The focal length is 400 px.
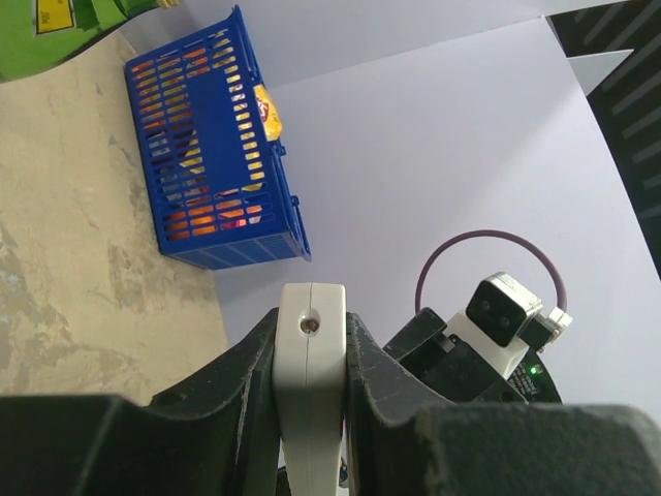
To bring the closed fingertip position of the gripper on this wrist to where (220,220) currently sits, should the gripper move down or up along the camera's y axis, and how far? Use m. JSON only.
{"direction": "up", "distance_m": 0.069}

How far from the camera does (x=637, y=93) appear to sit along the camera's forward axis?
279.4cm

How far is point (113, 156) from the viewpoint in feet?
1.731

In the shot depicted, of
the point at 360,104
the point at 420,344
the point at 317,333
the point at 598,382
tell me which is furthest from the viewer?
the point at 360,104

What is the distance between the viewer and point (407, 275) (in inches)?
33.58

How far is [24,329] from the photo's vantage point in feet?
0.999

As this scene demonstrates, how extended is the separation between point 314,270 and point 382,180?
25.1cm

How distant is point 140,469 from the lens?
0.041 metres

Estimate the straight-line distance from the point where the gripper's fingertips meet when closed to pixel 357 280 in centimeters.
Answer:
71.2

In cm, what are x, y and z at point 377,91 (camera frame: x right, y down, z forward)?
(9.5, -37.7, 94.7)

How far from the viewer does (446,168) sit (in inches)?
35.25

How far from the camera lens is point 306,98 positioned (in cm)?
95.2

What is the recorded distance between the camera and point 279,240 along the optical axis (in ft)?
2.033

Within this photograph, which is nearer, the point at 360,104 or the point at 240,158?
the point at 240,158

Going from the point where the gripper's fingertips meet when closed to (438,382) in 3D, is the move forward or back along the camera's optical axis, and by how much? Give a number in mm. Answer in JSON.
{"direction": "forward", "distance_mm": 133}

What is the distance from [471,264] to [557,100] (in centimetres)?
43.6

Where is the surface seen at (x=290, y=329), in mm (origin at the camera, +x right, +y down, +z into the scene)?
(-13, 22, 115)

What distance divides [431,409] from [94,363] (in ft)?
1.406

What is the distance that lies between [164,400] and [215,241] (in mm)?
544

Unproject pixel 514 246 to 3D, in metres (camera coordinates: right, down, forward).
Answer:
(0.376, -0.010, 0.848)

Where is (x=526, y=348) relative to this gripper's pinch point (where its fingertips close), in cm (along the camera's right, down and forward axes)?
(14.7, 4.7, 14.5)

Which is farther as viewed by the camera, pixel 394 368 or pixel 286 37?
pixel 286 37

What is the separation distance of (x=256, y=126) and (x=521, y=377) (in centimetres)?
47.7

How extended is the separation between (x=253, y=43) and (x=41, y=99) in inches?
19.31

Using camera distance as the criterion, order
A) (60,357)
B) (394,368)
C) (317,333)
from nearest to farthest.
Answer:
(394,368), (317,333), (60,357)

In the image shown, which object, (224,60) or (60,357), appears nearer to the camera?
(60,357)

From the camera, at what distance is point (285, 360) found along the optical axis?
109mm
